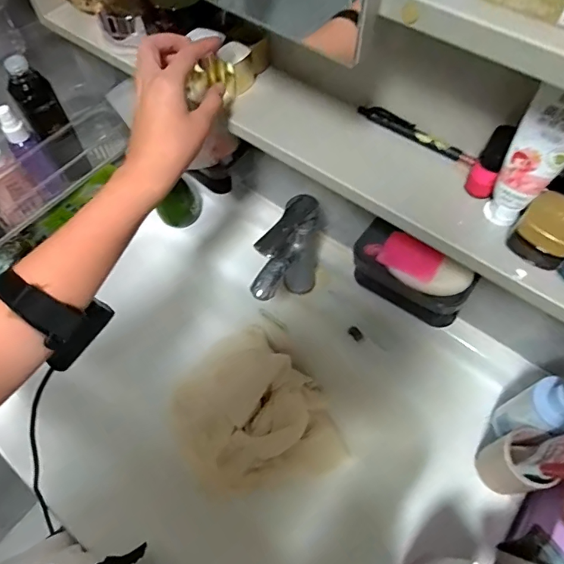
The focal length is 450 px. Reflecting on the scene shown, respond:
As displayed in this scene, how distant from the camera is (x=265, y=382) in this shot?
666mm

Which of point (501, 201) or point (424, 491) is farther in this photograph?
point (424, 491)

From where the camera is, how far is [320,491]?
64.4 centimetres

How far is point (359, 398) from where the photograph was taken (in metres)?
0.671

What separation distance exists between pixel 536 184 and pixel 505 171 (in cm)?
2.3

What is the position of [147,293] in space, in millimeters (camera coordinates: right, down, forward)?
(-240, 20, 797)

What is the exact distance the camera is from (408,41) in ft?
1.285

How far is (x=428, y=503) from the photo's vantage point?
1.818 ft

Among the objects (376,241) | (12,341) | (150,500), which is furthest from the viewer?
(150,500)

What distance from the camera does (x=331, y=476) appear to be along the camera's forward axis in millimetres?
652

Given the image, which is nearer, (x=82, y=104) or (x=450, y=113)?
(x=450, y=113)

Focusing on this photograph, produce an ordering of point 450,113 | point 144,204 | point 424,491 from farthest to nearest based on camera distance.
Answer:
point 424,491, point 450,113, point 144,204

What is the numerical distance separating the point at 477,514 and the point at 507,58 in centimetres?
50.7

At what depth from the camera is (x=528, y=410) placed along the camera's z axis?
498 mm

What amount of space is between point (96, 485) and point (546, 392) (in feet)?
1.914

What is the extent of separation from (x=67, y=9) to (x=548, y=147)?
0.555m

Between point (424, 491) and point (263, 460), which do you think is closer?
point (424, 491)

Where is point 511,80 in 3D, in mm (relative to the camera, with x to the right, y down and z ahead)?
(193, -169, 375)

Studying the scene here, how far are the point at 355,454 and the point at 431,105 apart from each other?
48.1 cm

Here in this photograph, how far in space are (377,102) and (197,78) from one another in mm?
187

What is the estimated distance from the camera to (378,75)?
416 mm

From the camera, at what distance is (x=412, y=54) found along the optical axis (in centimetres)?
39.6

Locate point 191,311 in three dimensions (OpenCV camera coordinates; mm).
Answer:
(-158, 51, 780)
